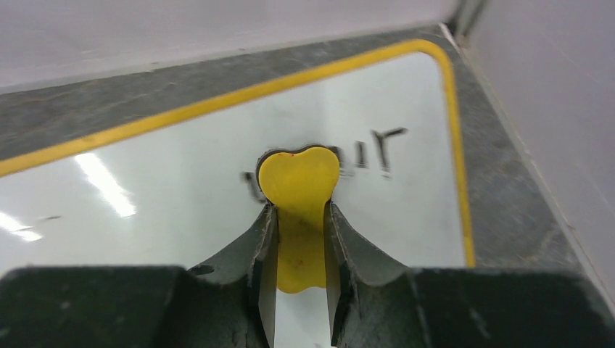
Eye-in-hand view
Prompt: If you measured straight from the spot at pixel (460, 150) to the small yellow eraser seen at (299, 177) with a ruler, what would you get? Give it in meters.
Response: 0.233

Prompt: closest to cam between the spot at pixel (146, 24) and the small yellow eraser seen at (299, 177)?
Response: small yellow eraser seen at (299, 177)

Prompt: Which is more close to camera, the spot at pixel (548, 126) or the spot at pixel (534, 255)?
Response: spot at pixel (534, 255)

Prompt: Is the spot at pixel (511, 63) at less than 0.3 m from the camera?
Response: no

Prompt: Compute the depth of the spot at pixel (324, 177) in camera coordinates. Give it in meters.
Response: 0.139

